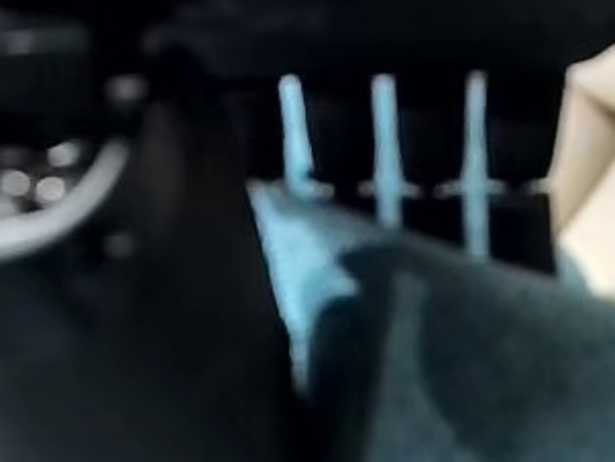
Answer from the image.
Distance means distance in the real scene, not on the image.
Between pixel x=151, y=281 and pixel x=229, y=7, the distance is 2.9 centimetres.
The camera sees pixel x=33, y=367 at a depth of 6.7 centimetres.
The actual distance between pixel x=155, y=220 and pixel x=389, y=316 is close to 3.9 centimetres.
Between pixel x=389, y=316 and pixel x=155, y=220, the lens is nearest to pixel x=155, y=220.
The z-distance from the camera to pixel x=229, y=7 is 6.2 centimetres.
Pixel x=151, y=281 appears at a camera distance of 6.7 centimetres.
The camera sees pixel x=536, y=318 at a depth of 8.1 centimetres.
